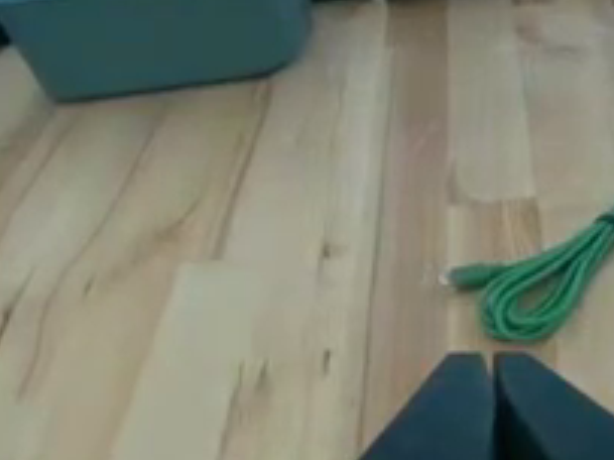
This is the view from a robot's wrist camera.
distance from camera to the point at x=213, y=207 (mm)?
approx. 543 millimeters
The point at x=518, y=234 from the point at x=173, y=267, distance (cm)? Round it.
approx. 17 centimeters
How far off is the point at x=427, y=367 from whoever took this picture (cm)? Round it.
approx. 40 centimeters
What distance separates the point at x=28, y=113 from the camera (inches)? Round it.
approx. 28 inches
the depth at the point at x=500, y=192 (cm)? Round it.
approx. 49 centimeters
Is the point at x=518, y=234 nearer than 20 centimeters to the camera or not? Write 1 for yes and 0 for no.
0
